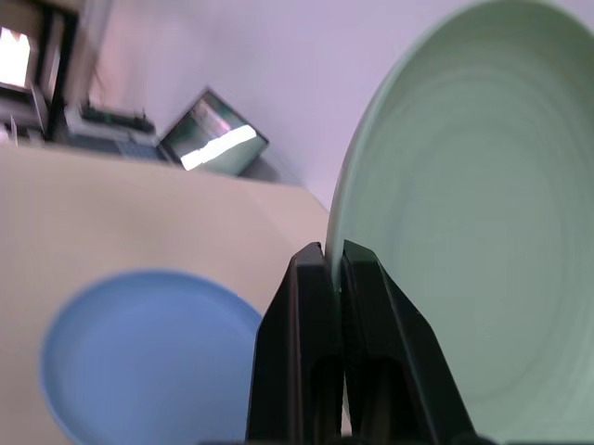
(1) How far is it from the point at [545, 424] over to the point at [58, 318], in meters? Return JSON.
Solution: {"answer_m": 0.29}
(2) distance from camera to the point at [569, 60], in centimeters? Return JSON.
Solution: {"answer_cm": 14}
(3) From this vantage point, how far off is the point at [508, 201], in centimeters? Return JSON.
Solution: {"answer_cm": 14}
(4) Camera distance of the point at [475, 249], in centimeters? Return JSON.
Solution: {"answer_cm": 14}
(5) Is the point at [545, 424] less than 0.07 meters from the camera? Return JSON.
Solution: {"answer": false}
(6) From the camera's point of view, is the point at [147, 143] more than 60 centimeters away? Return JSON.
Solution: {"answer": true}
